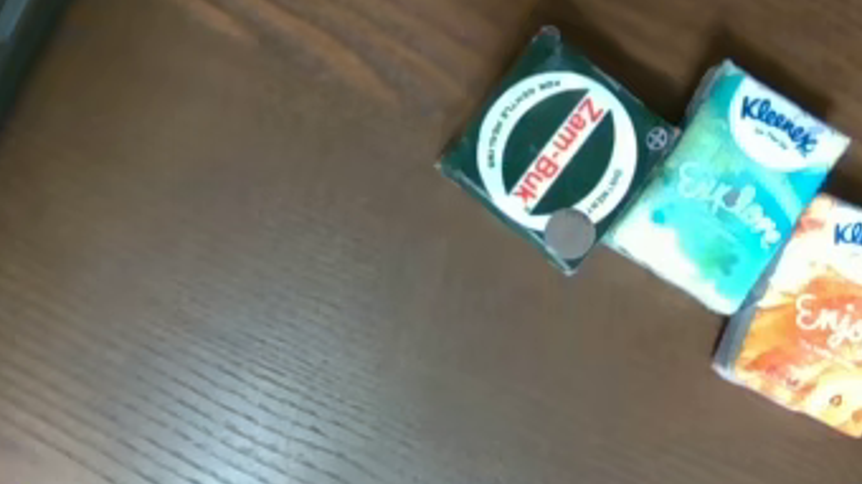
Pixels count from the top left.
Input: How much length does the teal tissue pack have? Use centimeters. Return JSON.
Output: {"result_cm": 7.3}
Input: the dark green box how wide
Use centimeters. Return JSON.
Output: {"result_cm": 5.9}
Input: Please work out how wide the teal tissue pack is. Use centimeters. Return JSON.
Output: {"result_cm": 4.8}
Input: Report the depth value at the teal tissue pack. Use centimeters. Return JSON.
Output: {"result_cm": 28.0}
